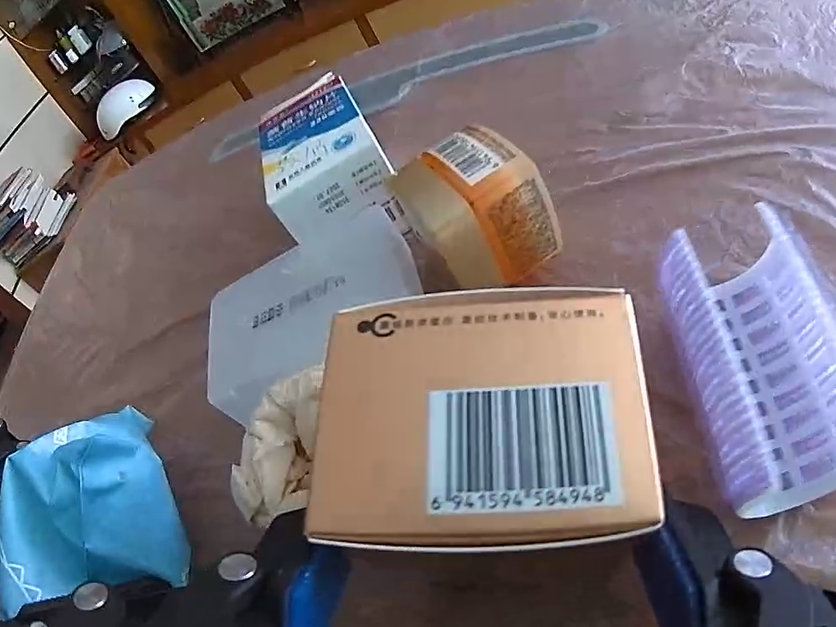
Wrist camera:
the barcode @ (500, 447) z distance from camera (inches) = 3
